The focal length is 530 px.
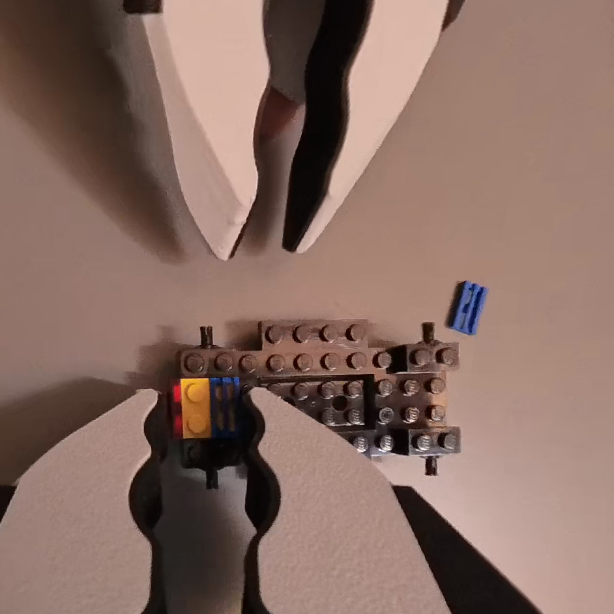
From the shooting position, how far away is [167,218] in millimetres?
165

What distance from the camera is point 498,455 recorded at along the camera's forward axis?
182 mm

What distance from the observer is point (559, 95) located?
0.219 metres

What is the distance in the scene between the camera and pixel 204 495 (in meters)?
0.148

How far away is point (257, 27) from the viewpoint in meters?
0.119

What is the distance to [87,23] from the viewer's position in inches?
6.72

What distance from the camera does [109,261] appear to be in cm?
15.6

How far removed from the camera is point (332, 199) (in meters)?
0.146
